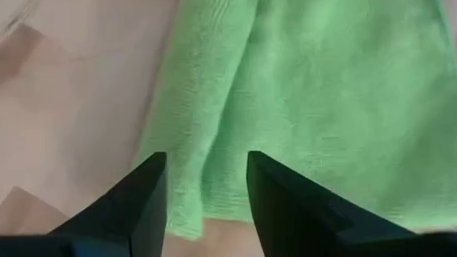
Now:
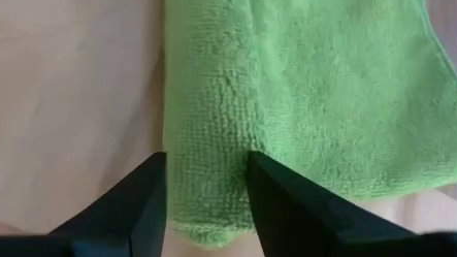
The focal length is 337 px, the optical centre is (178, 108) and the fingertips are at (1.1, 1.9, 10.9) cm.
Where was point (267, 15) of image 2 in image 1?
[274, 48]
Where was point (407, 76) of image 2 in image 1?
[422, 114]
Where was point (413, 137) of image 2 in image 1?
[416, 174]
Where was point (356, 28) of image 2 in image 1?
[370, 64]
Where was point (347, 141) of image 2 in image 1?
[342, 170]
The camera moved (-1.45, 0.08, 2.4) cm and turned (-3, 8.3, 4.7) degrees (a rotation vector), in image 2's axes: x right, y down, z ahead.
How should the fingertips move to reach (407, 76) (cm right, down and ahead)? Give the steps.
In image 1: (422, 114)
Lens distortion: small
With the camera's turn undone = (422, 114) rotated by (3, -8.3, -4.7) degrees = (354, 80)
Disparity in x = 354 - 407 = -53 px
Pixels from centre = 354 - 178 = 176 px
Depth = (focal length * move right - pixels from centre * move ahead) / disparity = (337 * (-1.45) - 176 * 2.4) / (-53) = (-488.65 - 422.4) / (-53) = -911.05 / (-53) = 17.2 cm
Right of the camera ≈ 11.9 cm
Down from the camera ≈ -1.7 cm
From the fingertips = (right, down, depth) - fingertips = (11.9, -1.7, 17.2) - (1.1, 1.9, 10.9) = (10.8, -3.6, 6.3) cm
Would closing now pinch that exact spot? no
